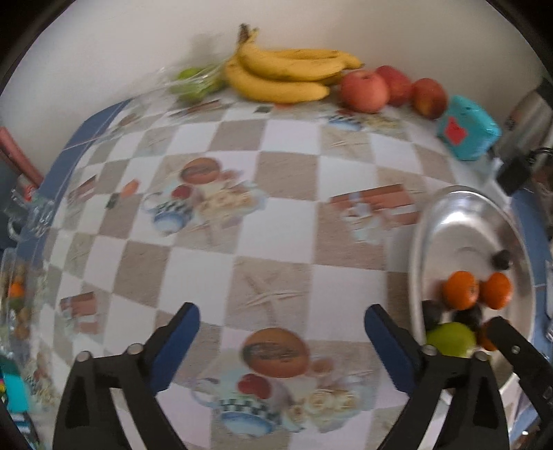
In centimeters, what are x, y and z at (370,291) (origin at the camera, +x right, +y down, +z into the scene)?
(7.5, 4.0, 16.3)

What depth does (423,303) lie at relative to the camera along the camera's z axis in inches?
5.58

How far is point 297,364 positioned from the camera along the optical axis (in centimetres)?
14.4

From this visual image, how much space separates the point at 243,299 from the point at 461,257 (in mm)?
227

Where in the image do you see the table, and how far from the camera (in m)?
[276,145], 0.225 m

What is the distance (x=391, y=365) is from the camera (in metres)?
0.071

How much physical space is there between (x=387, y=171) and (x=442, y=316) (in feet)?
0.530

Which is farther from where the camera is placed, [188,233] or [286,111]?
[286,111]

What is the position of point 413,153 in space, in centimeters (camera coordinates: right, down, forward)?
(17.4, -11.7, 21.9)

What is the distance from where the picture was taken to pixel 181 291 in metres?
0.169

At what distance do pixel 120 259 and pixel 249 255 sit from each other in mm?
147

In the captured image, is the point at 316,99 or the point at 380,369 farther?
the point at 316,99

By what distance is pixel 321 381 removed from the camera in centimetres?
13.7

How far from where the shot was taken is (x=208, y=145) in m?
0.232

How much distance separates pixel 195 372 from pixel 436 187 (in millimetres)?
315

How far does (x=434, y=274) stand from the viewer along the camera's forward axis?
0.532 feet

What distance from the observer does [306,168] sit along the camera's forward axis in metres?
0.211

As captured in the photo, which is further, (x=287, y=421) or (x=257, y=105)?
(x=257, y=105)
